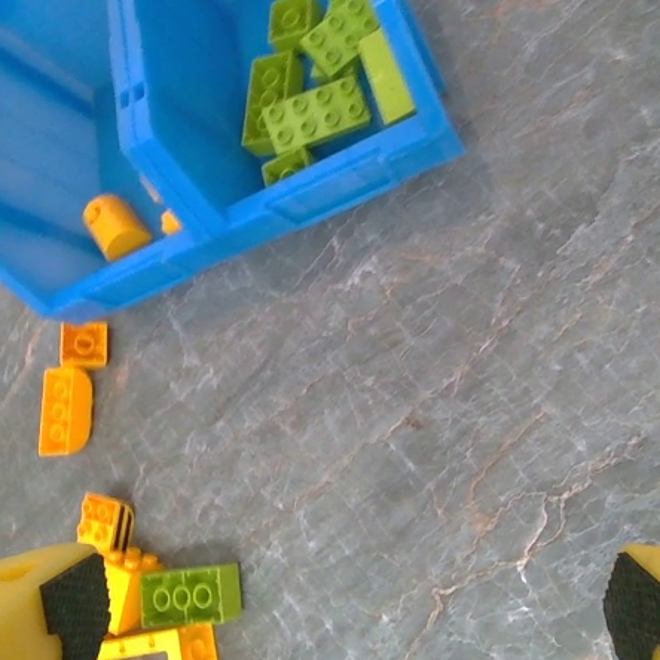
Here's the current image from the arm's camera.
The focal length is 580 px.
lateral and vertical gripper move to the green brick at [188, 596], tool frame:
left by 105 mm and down by 225 mm
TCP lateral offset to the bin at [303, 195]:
left by 29 mm
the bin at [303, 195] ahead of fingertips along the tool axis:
269 mm
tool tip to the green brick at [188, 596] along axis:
191 mm
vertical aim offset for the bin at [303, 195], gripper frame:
up by 8 mm
